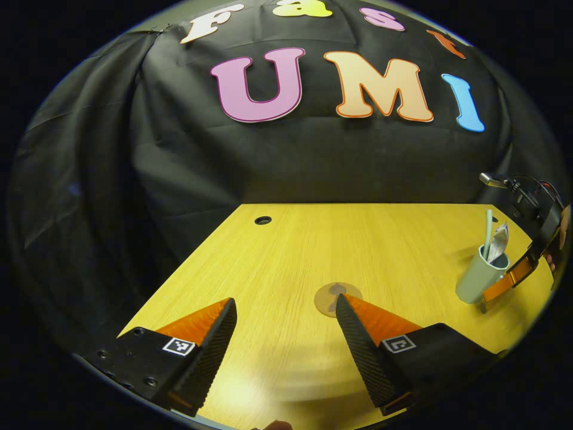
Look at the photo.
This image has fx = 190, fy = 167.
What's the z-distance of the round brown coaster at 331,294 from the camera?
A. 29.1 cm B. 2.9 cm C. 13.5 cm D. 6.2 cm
A. 29.1 cm
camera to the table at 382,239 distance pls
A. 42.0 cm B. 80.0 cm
A. 42.0 cm
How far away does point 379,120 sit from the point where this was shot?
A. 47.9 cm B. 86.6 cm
A. 47.9 cm
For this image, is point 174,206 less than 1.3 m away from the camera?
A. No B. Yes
B. Yes
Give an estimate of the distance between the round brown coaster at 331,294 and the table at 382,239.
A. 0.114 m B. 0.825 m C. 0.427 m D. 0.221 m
D. 0.221 m
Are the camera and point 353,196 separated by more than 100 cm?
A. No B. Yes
A. No
